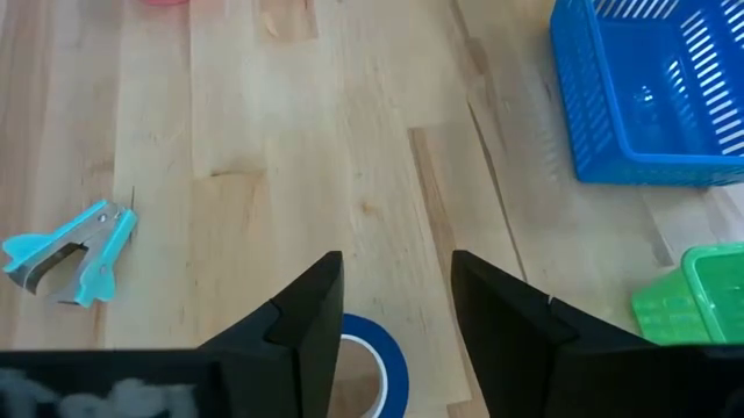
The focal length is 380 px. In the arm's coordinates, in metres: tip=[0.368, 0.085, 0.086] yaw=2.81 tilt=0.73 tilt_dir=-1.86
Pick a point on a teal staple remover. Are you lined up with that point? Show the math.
Teal staple remover: at (97, 232)
Going straight down, the gripper lands at: (396, 309)
Offset right in the picture ~ -0.155 m
Offset up in the picture ~ 0.035 m
Picture right, in the arm's axes = (cos(yaw), sin(yaw)) = (cos(2.81), sin(2.81)) = (-0.946, 0.326)
Picture up, in the arm's axes = (-sin(yaw), cos(yaw)) = (-0.326, -0.946)
Move = offset right * picture right + offset up * picture up = -0.155 * (-0.946, 0.326) + 0.035 * (-0.326, -0.946) = (0.135, -0.084) m
New position = tip + move = (0.368, 0.085) + (0.135, -0.084) = (0.503, 0.001) m
Length of the move = sqrt(0.135**2 + (-0.084)**2) = 0.159 m
Lined up (within 0.02 m)? 0.159 >= 0.02, so no
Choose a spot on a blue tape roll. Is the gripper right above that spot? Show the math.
Blue tape roll: at (363, 331)
Going straight down, the gripper lands at: (396, 309)
Offset right in the picture ~ -0.017 m
Offset up in the picture ~ -0.012 m
Picture right, in the arm's axes = (cos(yaw), sin(yaw)) = (cos(2.81), sin(2.81)) = (-0.946, 0.326)
Picture up, in the arm's axes = (-sin(yaw), cos(yaw)) = (-0.326, -0.946)
Move = offset right * picture right + offset up * picture up = -0.017 * (-0.946, 0.326) + (-0.012) * (-0.326, -0.946) = (0.020, 0.006) m
New position = tip + move = (0.368, 0.085) + (0.020, 0.006) = (0.388, 0.091) m
Length of the move = sqrt(0.020**2 + 0.006**2) = 0.021 m
Lined up (within 0.02 m)? 0.021 >= 0.02, so no
